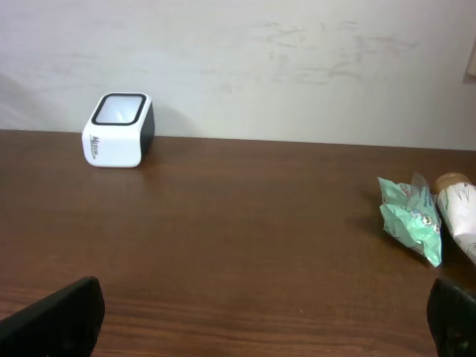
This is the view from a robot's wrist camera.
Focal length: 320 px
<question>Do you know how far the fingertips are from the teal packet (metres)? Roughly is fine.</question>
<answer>About 0.31m.</answer>
